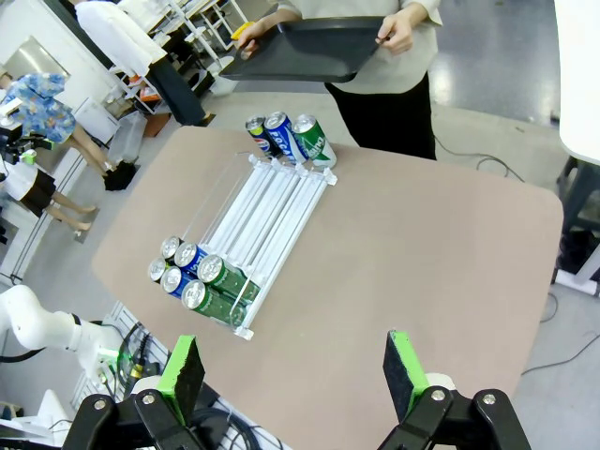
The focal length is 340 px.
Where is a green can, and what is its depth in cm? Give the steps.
Location: (199, 297)
Endpoints: (207, 316), (219, 293)
Apparent size = √((219 − 207)² + (316 − 293)²) = 26 px
Physical size ≈ 4.5 cm
Distance = focal length × physical size ÷ apparent size = 340 × 4.5 ÷ 26 = 58.8 cm
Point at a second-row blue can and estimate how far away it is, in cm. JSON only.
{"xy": [188, 255], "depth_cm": 60.0}
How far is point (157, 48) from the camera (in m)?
1.972
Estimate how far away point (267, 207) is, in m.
0.762
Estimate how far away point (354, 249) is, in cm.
62.7
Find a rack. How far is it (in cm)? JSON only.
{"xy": [250, 220], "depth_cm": 76.4}
